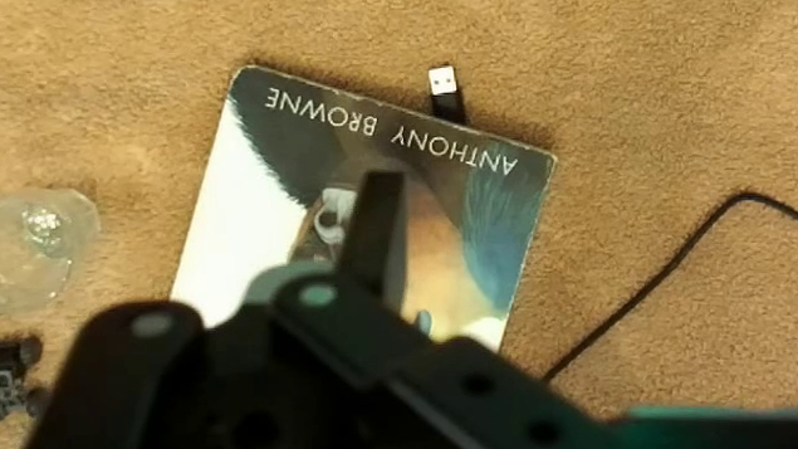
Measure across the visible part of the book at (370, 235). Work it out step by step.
Physical size ≈ 16.1 cm
Edges: (201, 186), (520, 279)
Size in the image = √((520 − 201)² + (279 − 186)²) = 332 px
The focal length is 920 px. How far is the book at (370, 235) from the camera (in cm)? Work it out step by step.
Depth = focal length × physical size / size in the image = 920 × 16.1 / 332 = 44.6 cm
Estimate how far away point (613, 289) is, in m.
0.476
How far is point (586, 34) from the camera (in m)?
0.462
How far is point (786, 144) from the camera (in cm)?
47.7
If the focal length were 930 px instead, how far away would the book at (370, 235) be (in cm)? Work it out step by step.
Depth = focal length × physical size / size in the image = 930 × 16.1 / 332 = 45.1 cm
